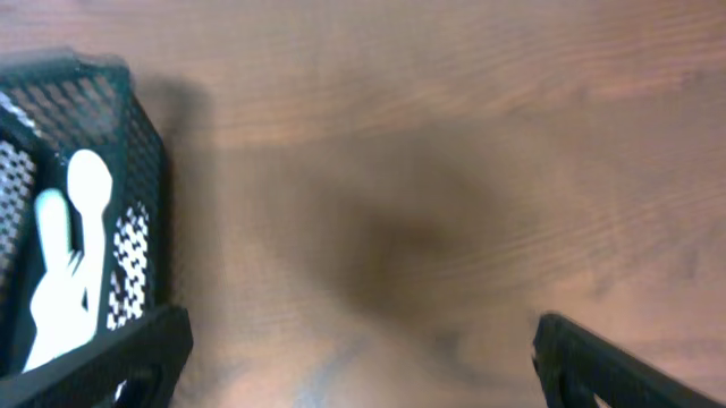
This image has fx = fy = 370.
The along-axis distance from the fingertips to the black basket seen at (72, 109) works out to 22.2 centimetres.
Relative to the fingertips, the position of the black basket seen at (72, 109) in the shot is higher.
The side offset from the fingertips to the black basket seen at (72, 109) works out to 23.1 centimetres to the left.
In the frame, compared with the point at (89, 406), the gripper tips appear higher.
